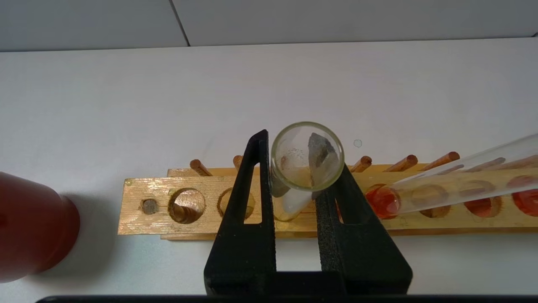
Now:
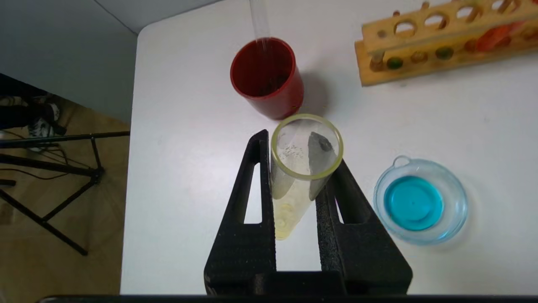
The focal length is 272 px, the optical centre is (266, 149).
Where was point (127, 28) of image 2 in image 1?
out of view
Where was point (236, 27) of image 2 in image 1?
[27, 97]
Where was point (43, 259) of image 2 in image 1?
out of view
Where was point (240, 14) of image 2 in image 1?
[41, 80]
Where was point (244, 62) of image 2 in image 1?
out of view
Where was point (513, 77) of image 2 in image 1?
hidden
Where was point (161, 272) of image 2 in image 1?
out of view
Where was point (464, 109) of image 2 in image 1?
out of view
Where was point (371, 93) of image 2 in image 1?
[178, 252]
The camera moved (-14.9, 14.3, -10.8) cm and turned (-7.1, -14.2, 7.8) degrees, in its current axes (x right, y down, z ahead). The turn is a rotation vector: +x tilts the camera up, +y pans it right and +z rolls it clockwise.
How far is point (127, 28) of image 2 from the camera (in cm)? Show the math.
Same point in image 1: out of view, so can't triangulate
Estimated depth ~ 54.2 cm
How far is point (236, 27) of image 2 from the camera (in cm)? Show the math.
Same point in image 1: (27, 97)
Lens distortion: small
Without the rotation = (27, 97) rotated by (7.1, 14.2, -7.8) degrees = (117, 97)
Parallax in x = 117 - 236 = -119 px
Pixels from centre = 117 - 266 = -149 px
Depth = (focal length * move right - pixels from centre * move ahead) / parallax = (272 * (-14.9) - (-149) * (-10.8)) / (-119) = (-4052.8 - 1609.2) / (-119) = -5662 / (-119) = 47.6 cm
